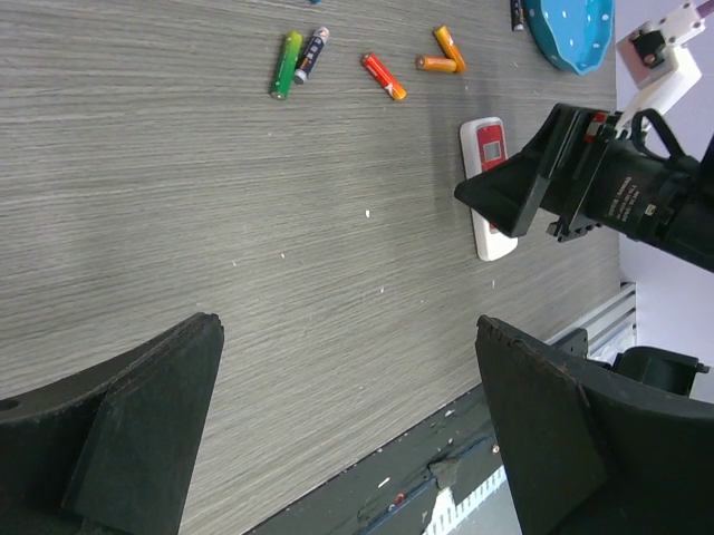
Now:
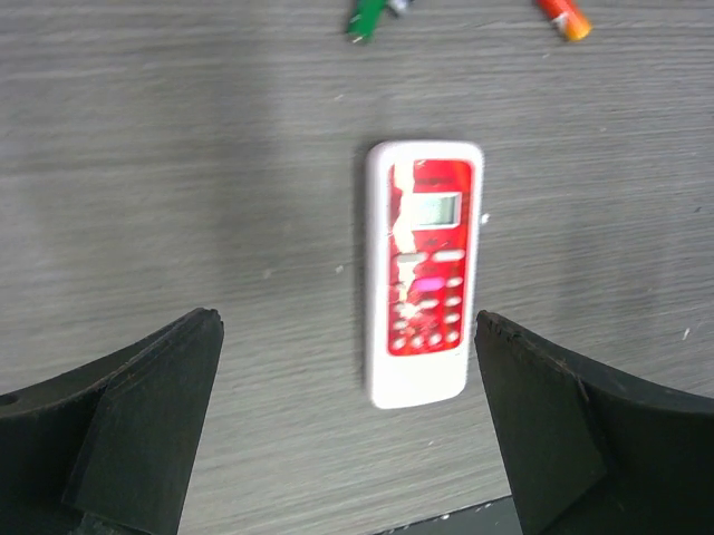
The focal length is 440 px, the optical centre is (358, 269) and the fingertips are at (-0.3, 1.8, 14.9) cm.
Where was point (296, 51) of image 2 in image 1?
[239, 104]
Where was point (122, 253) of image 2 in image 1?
[125, 254]
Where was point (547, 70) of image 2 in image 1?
[386, 117]
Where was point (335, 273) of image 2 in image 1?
[280, 259]
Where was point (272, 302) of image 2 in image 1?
[239, 285]
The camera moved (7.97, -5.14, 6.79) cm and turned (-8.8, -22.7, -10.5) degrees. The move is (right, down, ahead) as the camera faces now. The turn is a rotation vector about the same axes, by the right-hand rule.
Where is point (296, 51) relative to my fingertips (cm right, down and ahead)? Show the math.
In image 1: (239, 104)
Lens distortion: small
Corrected for the turn = (239, 104) rotated by (8.8, 22.7, 10.5) degrees = (454, 20)
Parallax in x = 454 - 296 = 158 px
Pixels from centre = 454 - 358 = 96 px
Depth = (focal length * move right - pixels from centre * move ahead) / parallax = (440 * 7.97 - 96 * 6.79) / 158 = (3506.8 - 651.84) / 158 = 2854.96 / 158 = 18.1 cm
Right of the camera = (x - centre x) * depth / focal length = (296 - 358) * 18.1 / 440 = -2.6 cm
Down from the camera = (y - centre y) * depth / focal length = (51 - 269) * 18.1 / 440 = -9.0 cm
Offset = (right, down, depth) - fingertips = (-2.6, -9.0, 18.1) - (-0.3, 1.8, 14.9) = (-2.3, -10.8, 3.2) cm
Between the fingers? no
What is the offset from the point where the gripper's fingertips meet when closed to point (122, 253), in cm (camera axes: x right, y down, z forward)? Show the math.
In image 1: (125, 254)
Lens distortion: small
Corrected for the turn = (125, 254) rotated by (8.8, 22.7, 10.5) degrees = (326, 167)
Parallax in x = 326 - 122 = 204 px
Pixels from centre = 326 - 358 = -32 px
Depth = (focal length * move right - pixels from centre * move ahead) / parallax = (440 * 7.97 - (-32) * 6.79) / 204 = (3506.8 - (-217.28)) / 204 = 3724.08 / 204 = 18.3 cm
Right of the camera = (x - centre x) * depth / focal length = (122 - 358) * 18.3 / 440 = -9.8 cm
Down from the camera = (y - centre y) * depth / focal length = (253 - 269) * 18.3 / 440 = -0.7 cm
Offset = (right, down, depth) - fingertips = (-9.8, -0.7, 18.3) - (-0.3, 1.8, 14.9) = (-9.5, -2.5, 3.4) cm
Between the fingers? no
